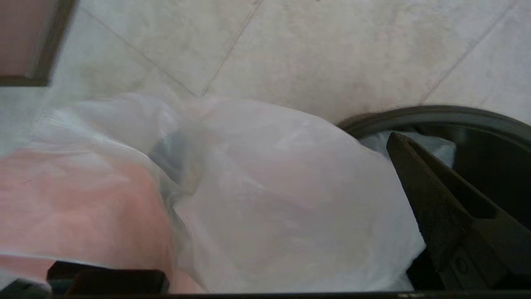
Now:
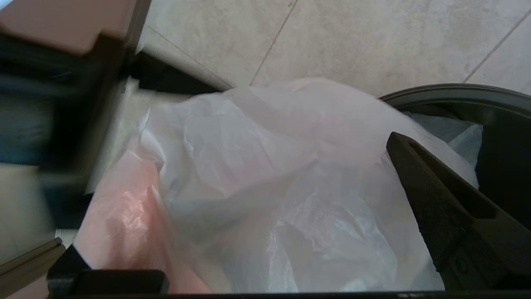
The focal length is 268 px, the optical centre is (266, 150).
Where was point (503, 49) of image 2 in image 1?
[461, 68]
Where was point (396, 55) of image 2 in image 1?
[363, 66]
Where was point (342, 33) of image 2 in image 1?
[310, 38]
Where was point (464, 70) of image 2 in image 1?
[426, 86]
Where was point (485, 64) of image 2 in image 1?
[444, 81]
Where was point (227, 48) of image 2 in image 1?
[181, 44]
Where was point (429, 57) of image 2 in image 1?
[394, 70]
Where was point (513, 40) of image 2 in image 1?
[469, 60]
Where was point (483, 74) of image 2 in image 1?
[442, 90]
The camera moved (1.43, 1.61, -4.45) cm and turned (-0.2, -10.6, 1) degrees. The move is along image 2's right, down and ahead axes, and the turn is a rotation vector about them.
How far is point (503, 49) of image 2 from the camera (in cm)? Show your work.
Match in image 1: (461, 68)
Lens distortion: small
Without the rotation = (461, 68) rotated by (0.2, 10.6, -1) degrees = (548, 48)
Shift in x = 548 - 503 = 45 px
Pixels from centre = 548 - 266 = 282 px
Depth = (focal length × move right - pixels from centre × move ahead) / shift = (268 × 1.43 - 282 × (-4.45)) / 45 = (383.24 - (-1254.9)) / 45 = 1638.14 / 45 = 36.4 cm
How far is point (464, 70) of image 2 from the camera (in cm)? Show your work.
Match in image 1: (426, 86)
Lens distortion: small
Without the rotation = (426, 86) rotated by (0.2, 10.6, -1) degrees = (501, 72)
Shift in x = 501 - 464 = 37 px
Pixels from centre = 501 - 266 = 235 px
Depth = (focal length × move right - pixels from centre × move ahead) / shift = (268 × 1.43 - 235 × (-4.45)) / 37 = (383.24 - (-1045.75)) / 37 = 1428.99 / 37 = 38.6 cm
